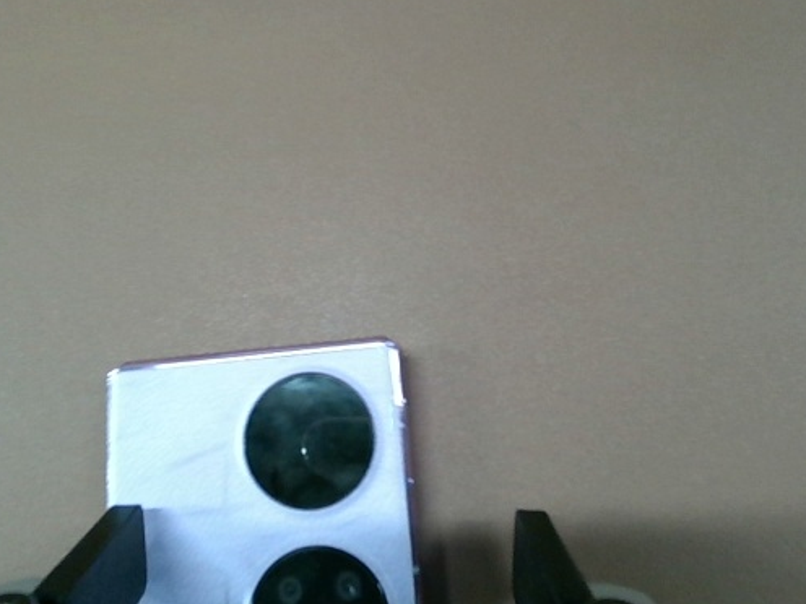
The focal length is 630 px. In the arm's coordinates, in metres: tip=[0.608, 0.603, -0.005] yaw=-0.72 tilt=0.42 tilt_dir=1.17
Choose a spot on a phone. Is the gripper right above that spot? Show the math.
Phone: at (262, 460)
Where the gripper would land: (334, 525)
Error right in the picture ~ -0.015 m
Error up in the picture ~ 0.017 m
Picture right, in the arm's axes = (cos(yaw), sin(yaw)) = (cos(-0.72), sin(-0.72)) = (0.752, -0.659)
Picture up, in the arm's axes = (-sin(yaw), cos(yaw)) = (0.659, 0.752)
Move = error right * picture right + error up * picture up = -0.015 * (0.752, -0.659) + 0.017 * (0.659, 0.752) = (0.000, 0.023) m
New position = tip + move = (0.608, 0.603) + (0.000, 0.023) = (0.608, 0.626) m
Distance to move = sqrt(0.000**2 + 0.023**2) = 0.023 m
Lined up (within 0.02 m)? 0.023 >= 0.02, so no
